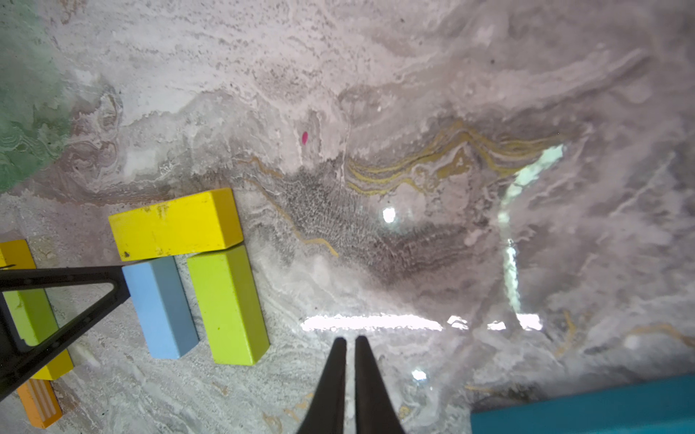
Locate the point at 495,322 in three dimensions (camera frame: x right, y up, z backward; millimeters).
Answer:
(62, -43, -102)

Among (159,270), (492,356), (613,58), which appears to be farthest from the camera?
(159,270)

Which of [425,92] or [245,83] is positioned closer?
[425,92]

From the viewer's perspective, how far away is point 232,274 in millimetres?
127

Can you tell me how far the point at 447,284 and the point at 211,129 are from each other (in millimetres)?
139

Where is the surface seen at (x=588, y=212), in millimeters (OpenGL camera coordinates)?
(85, 0, -85)

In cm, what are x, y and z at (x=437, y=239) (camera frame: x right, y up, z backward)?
(3.8, -1.1, -10.4)

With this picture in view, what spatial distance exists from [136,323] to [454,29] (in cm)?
26.6

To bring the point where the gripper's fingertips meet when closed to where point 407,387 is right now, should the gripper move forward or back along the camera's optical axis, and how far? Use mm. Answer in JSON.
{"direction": "forward", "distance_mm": 26}

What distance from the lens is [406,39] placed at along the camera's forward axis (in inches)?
3.71

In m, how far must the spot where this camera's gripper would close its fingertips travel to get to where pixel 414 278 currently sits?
0.040

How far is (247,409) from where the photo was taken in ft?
0.533

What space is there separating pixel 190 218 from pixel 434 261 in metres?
0.124

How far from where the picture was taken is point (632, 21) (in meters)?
0.074

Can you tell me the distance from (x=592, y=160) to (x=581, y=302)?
0.160 feet

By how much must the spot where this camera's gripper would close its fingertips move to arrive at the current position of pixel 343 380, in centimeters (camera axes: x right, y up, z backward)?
(-0.2, -0.1, 1.4)

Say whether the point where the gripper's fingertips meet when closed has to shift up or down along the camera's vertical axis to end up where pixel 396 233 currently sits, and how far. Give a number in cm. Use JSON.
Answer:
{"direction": "up", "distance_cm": 4.2}

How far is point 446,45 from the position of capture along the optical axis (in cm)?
9.0

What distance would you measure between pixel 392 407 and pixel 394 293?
5.3 centimetres

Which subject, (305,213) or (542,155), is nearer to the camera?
(542,155)

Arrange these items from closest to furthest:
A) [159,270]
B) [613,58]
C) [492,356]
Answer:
[613,58], [492,356], [159,270]

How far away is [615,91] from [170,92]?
0.642ft

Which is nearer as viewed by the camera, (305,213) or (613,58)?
(613,58)

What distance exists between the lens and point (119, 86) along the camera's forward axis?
0.487 feet

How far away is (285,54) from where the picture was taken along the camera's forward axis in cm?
11.1

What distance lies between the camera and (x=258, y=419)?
0.161m

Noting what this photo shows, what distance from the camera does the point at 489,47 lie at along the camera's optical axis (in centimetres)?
8.6
